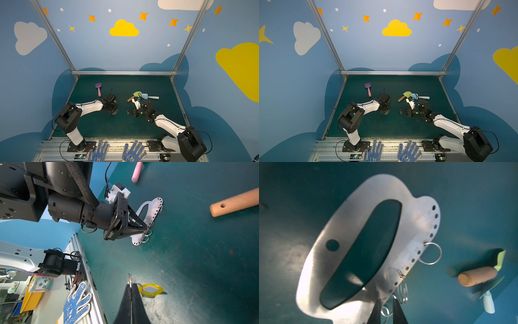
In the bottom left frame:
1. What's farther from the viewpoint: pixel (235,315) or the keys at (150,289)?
keys at (150,289)
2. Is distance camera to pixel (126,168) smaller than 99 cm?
Yes
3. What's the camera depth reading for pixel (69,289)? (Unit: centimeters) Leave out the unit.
42.1
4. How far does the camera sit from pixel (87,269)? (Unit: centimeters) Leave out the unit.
39.0
